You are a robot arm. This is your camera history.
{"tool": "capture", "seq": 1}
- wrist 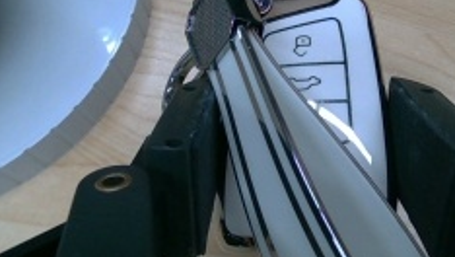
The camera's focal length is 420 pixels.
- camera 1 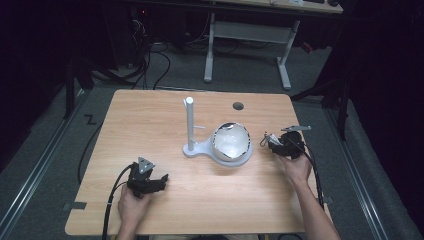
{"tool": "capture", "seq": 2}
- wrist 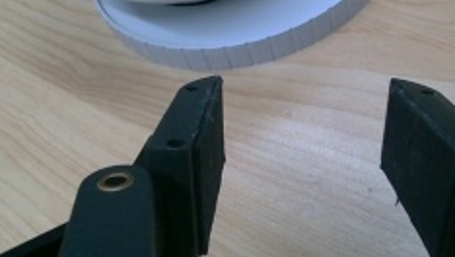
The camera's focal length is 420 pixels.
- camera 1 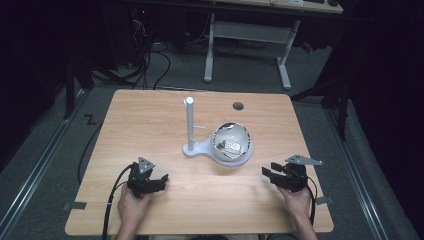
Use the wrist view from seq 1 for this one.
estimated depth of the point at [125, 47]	0.159m
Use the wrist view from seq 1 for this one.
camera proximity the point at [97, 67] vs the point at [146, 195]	the point at [146, 195]
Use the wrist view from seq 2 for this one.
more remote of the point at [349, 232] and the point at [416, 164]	the point at [349, 232]
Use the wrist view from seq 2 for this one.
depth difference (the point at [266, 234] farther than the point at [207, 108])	0.062m
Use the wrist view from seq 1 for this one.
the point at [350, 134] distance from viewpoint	0.095m
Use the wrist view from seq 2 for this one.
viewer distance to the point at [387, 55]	0.178m
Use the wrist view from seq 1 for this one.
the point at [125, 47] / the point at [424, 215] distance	0.118m
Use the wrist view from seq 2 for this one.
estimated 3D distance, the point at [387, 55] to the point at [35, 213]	0.165m
